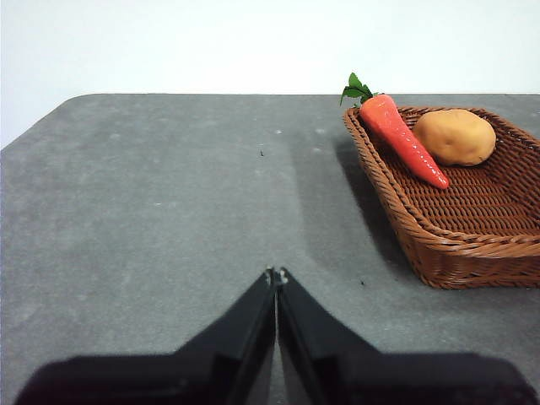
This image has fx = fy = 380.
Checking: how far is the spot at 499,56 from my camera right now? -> around 73.0 cm
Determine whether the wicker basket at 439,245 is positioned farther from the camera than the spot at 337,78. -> no
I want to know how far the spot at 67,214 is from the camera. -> around 37.2 cm
